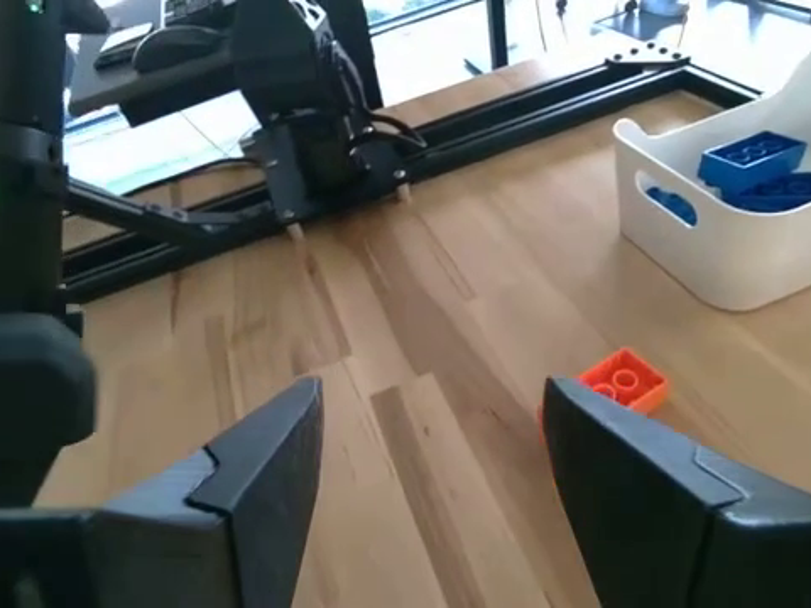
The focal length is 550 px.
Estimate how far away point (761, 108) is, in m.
0.41
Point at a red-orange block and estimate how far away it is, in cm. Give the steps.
Position in the image: (622, 379)
Opposite edges: (602, 362), (657, 406)
Size in pixels = √((657 − 602)² + (406 − 362)²) = 70 px
Real size ≈ 3.7 cm
Distance = focal length × real size / size in pixels = 550 × 3.7 / 70 = 29.1 cm
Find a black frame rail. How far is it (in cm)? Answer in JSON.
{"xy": [171, 237], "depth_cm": 48.4}
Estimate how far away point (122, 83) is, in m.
0.75
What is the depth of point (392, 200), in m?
0.52
